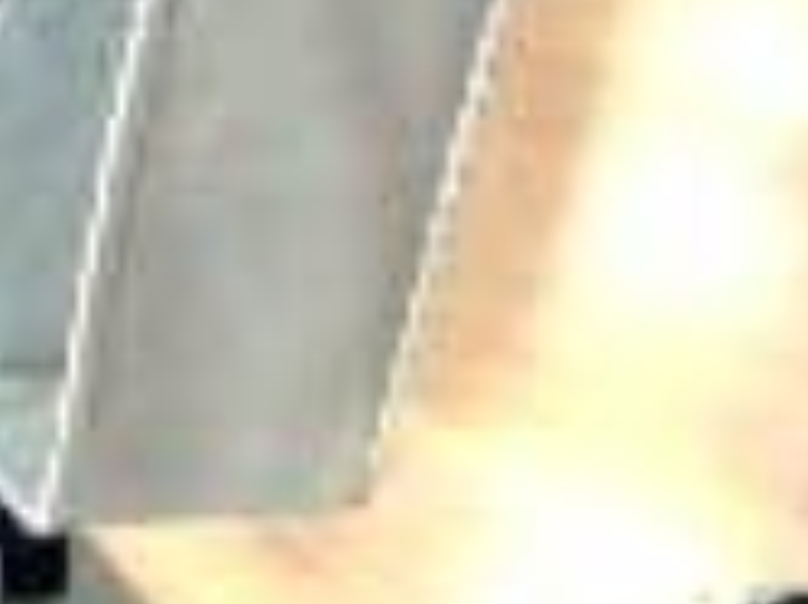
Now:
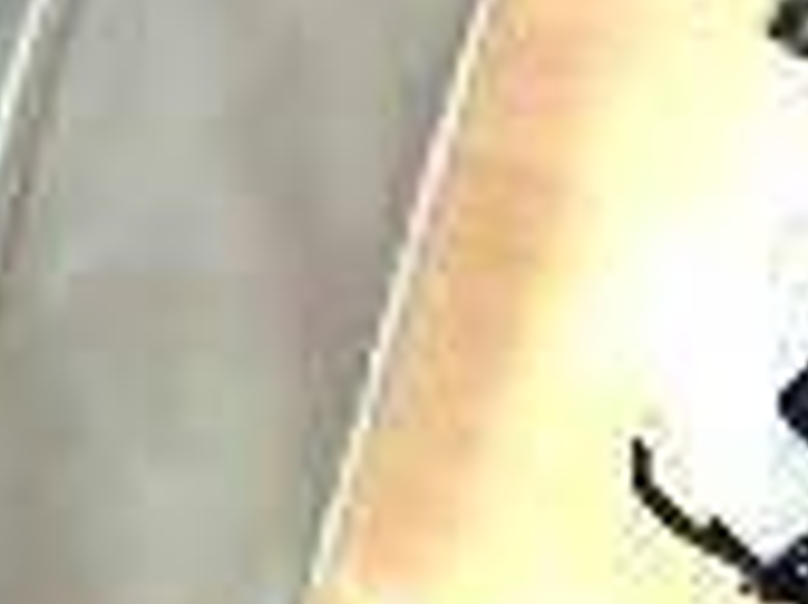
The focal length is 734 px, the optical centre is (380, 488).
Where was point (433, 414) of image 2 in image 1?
[488, 262]
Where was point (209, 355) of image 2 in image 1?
[304, 211]
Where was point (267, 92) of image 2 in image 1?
out of view
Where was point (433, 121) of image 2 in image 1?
[481, 12]
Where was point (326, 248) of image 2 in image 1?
[397, 119]
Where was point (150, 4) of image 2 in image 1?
out of view
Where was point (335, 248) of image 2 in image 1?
[404, 120]
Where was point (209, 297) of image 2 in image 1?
[305, 159]
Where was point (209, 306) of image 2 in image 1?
[305, 167]
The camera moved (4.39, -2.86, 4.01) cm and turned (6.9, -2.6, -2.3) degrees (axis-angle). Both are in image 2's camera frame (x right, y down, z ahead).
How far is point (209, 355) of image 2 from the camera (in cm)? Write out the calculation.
In image 1: (304, 211)
Lens distortion: too large to triangulate
Depth by eye ≈ 23.8 cm
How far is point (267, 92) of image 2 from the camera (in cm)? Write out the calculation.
In image 1: out of view, so can't triangulate
Depth by eye ≈ 21.6 cm
